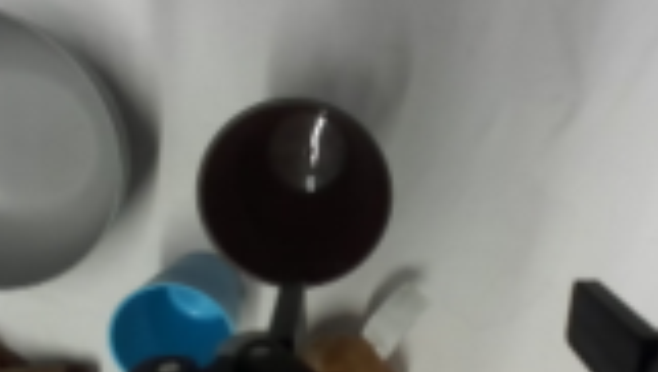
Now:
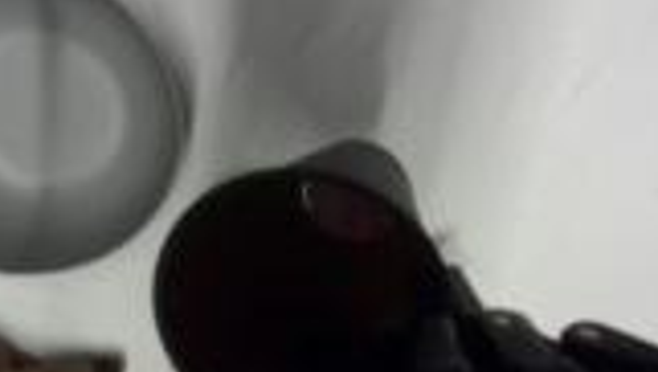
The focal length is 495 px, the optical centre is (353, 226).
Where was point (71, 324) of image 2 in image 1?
[51, 331]
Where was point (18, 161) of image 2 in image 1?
[3, 184]
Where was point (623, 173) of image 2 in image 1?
[614, 220]
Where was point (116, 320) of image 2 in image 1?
[90, 331]
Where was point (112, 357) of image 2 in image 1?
[87, 364]
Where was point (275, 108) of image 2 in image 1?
hidden
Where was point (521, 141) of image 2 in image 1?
[492, 181]
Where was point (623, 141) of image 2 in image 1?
[613, 185]
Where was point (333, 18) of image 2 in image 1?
[289, 56]
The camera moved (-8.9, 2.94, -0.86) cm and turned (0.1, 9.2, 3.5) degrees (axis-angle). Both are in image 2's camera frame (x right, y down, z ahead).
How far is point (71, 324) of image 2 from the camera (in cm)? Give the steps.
Match in image 1: (51, 331)
Lens distortion: small
Without the rotation = (51, 331) rotated by (-0.1, -9.2, -3.5) degrees = (-63, 368)
Shift in x = -63 - 71 = -134 px
Pixels from centre = -63 - 353 = -416 px
Depth = (focal length * move right - pixels from centre * move ahead) / shift = (495 * (-8.9) - (-416) * (-0.86)) / (-134) = (-4405.5 - 357.76) / (-134) = -4763.26 / (-134) = 35.5 cm
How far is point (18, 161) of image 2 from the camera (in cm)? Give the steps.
Match in image 1: (3, 184)
Lens distortion: small
Without the rotation = (3, 184) rotated by (-0.1, -9.2, -3.5) degrees = (-135, 206)
Shift in x = -135 - 18 = -153 px
Pixels from centre = -135 - 353 = -488 px
Depth = (focal length * move right - pixels from centre * move ahead) / shift = (495 * (-8.9) - (-488) * (-0.86)) / (-153) = (-4405.5 - 419.68) / (-153) = -4825.18 / (-153) = 31.5 cm
